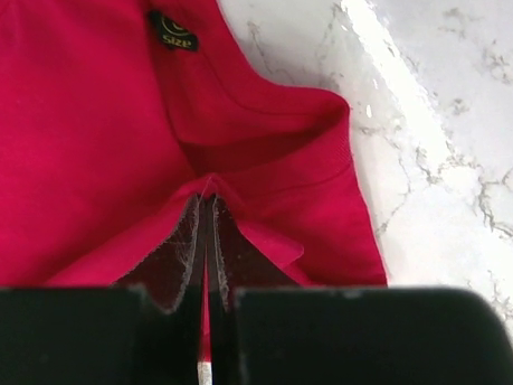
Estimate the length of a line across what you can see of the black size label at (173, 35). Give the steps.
Actual size ≈ 2.1 cm
Endpoints: (148, 19), (196, 51)
Apparent size = √((196 - 148)² + (51 - 19)²) = 58 px
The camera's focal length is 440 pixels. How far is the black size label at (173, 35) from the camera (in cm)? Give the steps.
Distance from the camera = focal length × actual size / apparent size = 440 × 2.1 / 58 = 15.9 cm
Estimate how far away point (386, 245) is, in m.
0.195
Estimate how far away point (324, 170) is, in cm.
17.2
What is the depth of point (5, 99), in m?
0.188
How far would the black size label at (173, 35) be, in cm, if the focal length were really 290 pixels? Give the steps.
Distance from the camera = focal length × actual size / apparent size = 290 × 2.1 / 58 = 10.5 cm
